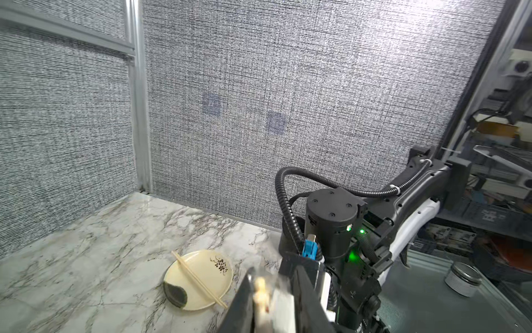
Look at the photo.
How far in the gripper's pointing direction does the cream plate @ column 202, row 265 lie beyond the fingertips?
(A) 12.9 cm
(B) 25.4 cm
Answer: B
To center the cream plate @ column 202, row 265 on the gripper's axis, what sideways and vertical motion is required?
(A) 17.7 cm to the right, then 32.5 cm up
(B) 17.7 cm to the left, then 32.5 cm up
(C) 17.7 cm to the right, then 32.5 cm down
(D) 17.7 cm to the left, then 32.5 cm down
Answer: D
